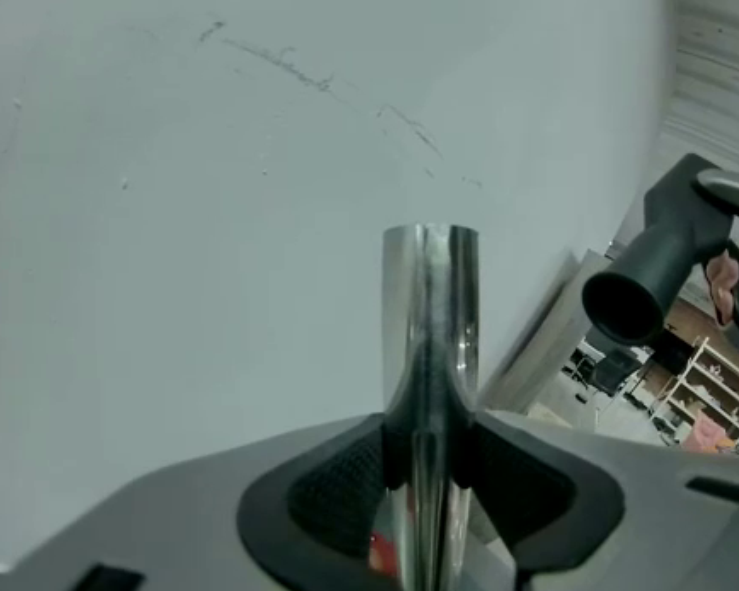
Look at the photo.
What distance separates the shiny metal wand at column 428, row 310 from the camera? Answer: 0.087 m
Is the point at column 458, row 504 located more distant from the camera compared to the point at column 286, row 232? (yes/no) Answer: no
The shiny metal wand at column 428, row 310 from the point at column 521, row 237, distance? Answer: 0.439 m
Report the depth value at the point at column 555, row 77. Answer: 0.240 m
